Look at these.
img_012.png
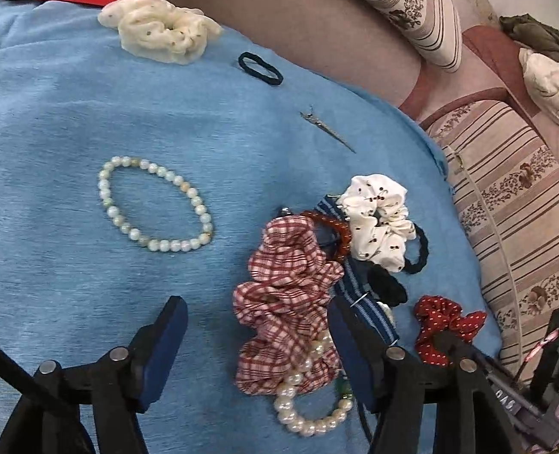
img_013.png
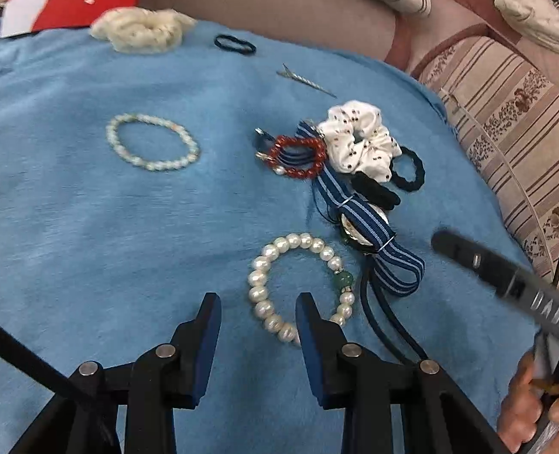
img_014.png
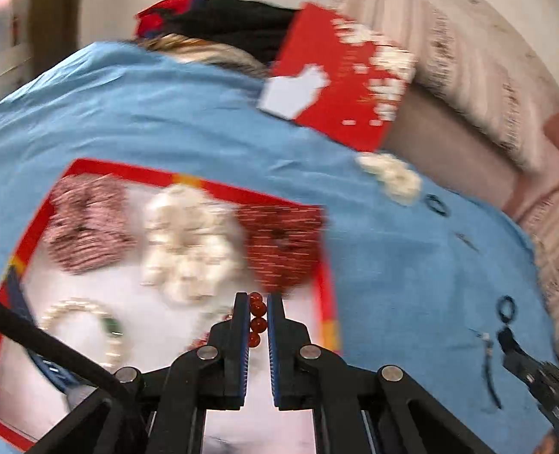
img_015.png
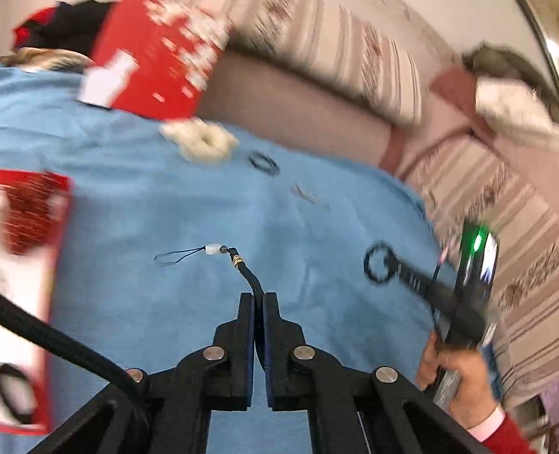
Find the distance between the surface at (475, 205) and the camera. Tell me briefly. About 56.8 cm from the camera.
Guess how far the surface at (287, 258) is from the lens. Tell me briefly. Its depth is about 34.9 cm.
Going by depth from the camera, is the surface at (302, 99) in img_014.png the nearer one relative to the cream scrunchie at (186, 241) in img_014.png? no
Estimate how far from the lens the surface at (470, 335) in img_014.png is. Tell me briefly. Roughly 28.1 cm.
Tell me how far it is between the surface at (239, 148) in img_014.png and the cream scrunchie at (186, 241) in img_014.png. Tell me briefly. My estimate is 19.3 cm.
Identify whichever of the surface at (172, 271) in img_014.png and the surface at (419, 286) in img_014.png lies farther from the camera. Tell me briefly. I'd go with the surface at (419, 286) in img_014.png.
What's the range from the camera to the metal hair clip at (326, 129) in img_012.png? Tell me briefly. Approximately 28.0 cm.
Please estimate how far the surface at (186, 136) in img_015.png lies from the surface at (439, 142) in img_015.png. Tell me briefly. Estimated: 75.3 cm.
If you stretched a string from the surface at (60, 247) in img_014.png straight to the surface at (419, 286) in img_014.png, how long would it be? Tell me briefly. Close to 38.6 cm.
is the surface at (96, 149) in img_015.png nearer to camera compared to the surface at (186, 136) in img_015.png yes
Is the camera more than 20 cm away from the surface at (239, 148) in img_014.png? yes
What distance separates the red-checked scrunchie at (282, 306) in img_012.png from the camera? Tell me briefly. Depth: 11.1 cm.
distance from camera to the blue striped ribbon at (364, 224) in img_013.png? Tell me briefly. Depth: 18.1 cm.
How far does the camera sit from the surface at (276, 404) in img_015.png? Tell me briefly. It's roughly 6.0 cm from the lens.
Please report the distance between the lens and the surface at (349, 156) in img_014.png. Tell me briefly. Approximately 43.9 cm.
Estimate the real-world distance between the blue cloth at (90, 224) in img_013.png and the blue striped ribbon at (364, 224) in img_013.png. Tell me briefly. roughly 17.4 cm
